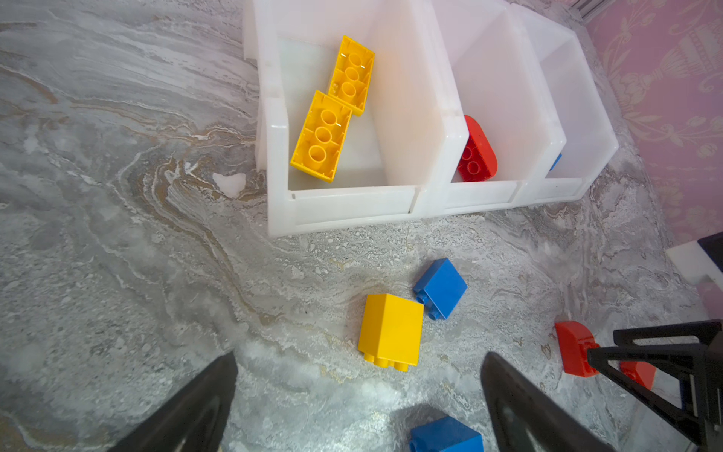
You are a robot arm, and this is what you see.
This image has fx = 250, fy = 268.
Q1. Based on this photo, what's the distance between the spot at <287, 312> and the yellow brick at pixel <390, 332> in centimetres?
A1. 7.1 centimeters.

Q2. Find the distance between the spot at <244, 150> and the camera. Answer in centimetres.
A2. 19.0 centimeters.

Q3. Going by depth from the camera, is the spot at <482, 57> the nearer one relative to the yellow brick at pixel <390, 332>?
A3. Nope.

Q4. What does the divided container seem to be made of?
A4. It seems to be made of smooth, rigid plastic.

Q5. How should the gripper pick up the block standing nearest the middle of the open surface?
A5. Grip opposite sides gently.

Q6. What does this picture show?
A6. Toy building blocks in a few colors lie on a marbled surface and in a white divided container, with a black robot gripper at the right and dark blurry shapes at the bottom edge.

